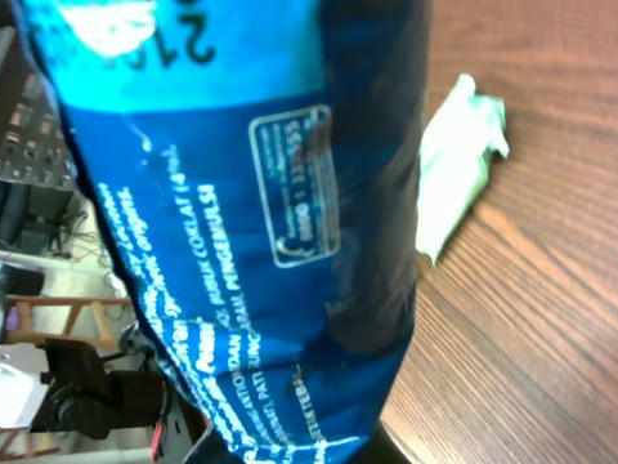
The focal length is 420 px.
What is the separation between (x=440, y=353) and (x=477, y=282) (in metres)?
0.058

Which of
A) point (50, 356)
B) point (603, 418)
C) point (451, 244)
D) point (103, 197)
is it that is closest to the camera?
point (103, 197)

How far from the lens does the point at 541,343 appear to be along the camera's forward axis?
26.7cm

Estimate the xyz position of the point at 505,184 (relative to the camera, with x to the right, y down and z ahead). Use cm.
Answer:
(14.3, -3.4, 30.9)

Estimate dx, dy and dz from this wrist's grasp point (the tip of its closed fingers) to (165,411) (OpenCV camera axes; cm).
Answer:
(-16.4, 17.5, 38.5)

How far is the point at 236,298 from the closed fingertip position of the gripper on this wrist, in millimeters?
50

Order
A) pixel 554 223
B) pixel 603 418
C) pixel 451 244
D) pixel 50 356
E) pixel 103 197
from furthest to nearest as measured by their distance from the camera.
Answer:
pixel 50 356
pixel 451 244
pixel 554 223
pixel 603 418
pixel 103 197

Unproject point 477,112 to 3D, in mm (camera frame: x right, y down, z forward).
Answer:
(121, -86, 302)

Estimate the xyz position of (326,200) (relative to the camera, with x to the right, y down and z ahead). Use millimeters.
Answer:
(2, -4, 51)

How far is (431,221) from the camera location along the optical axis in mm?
310

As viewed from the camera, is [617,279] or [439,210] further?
[439,210]

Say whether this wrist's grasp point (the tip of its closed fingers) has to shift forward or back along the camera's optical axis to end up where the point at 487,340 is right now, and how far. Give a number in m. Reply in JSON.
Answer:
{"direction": "forward", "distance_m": 0.195}

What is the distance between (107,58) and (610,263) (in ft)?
0.968

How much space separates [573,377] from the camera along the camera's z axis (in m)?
0.252

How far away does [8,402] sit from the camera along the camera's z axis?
0.369m

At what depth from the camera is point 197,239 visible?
4.9 centimetres

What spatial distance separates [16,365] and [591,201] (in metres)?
0.478

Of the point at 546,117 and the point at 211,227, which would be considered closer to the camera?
the point at 211,227

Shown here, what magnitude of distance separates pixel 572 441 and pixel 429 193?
17.6 centimetres

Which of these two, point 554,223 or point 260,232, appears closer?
point 260,232

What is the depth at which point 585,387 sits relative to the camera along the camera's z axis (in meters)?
0.247

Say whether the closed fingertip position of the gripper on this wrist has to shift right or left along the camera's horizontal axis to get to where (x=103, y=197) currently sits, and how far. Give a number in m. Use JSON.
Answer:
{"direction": "left", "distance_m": 0.021}

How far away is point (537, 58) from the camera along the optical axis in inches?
12.43

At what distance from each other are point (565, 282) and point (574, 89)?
0.135 metres

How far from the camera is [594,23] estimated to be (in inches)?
11.58

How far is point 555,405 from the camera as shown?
25.4 cm

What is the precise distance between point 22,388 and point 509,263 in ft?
1.401
